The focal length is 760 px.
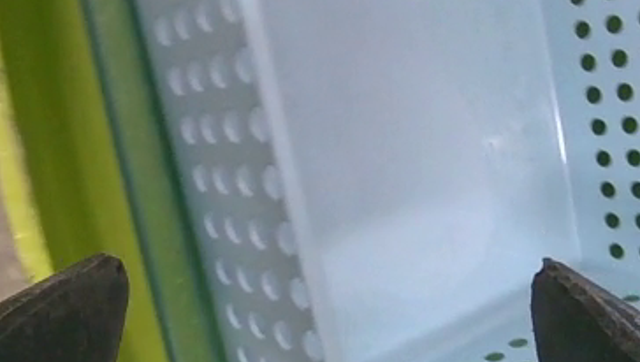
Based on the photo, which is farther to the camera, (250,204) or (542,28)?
(542,28)

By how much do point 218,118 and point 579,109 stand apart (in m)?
0.206

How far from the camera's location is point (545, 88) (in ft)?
1.153

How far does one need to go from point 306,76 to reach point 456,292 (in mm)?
113

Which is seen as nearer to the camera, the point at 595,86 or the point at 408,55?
the point at 408,55

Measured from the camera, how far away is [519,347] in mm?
306

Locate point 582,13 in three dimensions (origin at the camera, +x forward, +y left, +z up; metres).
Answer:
(0.330, -0.117, 0.074)

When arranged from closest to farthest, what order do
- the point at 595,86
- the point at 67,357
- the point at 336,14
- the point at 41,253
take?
1. the point at 67,357
2. the point at 41,253
3. the point at 336,14
4. the point at 595,86

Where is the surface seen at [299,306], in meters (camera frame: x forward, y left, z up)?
(0.195, 0.005, -0.032)

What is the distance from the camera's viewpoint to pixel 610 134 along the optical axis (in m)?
0.335

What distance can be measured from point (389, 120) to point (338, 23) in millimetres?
44

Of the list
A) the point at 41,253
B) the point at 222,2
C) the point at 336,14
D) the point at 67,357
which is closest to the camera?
the point at 67,357

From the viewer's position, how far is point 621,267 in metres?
0.349

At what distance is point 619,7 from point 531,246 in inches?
4.43

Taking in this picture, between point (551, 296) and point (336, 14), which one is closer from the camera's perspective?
point (551, 296)

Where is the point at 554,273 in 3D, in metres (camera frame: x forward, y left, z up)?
(0.133, -0.042, -0.016)

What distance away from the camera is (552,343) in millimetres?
131

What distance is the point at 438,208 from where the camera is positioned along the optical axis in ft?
1.045

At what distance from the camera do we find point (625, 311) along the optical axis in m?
0.108

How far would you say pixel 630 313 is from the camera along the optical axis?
109 mm

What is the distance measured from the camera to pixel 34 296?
0.387 feet

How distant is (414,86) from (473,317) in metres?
0.103

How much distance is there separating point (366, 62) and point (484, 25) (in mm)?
67
